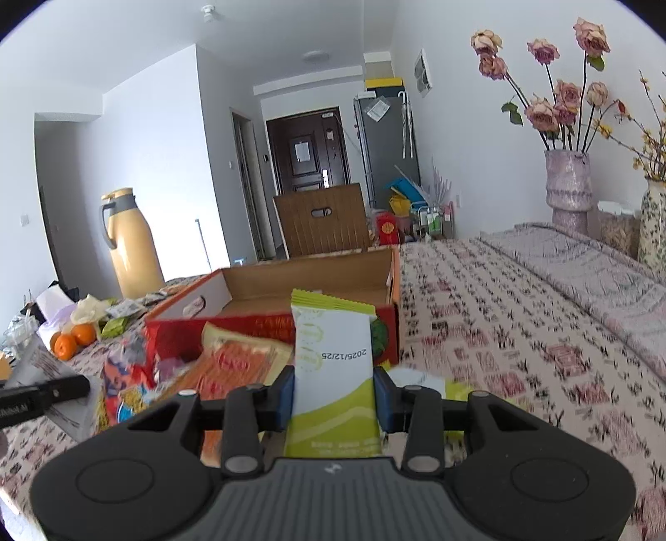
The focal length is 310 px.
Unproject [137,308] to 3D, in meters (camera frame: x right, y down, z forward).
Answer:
(-0.436, 0.018, 0.587)

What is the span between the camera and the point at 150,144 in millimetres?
2468

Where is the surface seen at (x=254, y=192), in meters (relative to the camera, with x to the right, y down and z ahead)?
(-1.085, -1.471, 3.924)

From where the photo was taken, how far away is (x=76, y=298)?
1.856 metres

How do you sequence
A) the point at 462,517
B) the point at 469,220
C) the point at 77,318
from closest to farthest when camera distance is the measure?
the point at 462,517 → the point at 77,318 → the point at 469,220

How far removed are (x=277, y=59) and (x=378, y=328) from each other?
4.168m

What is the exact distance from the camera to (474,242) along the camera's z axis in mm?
725

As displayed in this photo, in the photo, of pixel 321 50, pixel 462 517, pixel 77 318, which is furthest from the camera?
pixel 321 50

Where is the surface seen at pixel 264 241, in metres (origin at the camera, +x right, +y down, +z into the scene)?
(-0.931, -0.789, 4.052)

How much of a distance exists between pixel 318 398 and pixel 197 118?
317.2cm

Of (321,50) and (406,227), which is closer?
(406,227)

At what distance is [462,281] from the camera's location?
1.643 ft

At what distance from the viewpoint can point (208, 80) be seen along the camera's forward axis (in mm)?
2423

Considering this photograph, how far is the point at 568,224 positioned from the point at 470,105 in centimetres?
108.0

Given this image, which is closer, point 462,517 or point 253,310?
point 462,517

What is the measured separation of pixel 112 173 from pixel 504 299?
3.750m

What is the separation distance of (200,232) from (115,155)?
146.3cm

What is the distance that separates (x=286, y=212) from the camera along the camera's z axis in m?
1.300

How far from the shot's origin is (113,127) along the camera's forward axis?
237.5 centimetres

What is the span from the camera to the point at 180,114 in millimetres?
2363

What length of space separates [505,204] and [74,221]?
4373mm

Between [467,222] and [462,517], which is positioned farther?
[467,222]

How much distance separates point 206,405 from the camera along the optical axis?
89 millimetres
